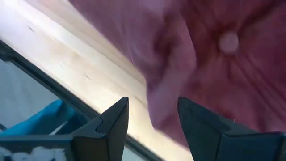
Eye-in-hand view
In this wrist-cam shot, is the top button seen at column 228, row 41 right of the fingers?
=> Yes
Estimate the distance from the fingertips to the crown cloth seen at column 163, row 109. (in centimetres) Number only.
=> 4.5
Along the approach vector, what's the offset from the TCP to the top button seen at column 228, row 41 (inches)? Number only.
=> 1.8
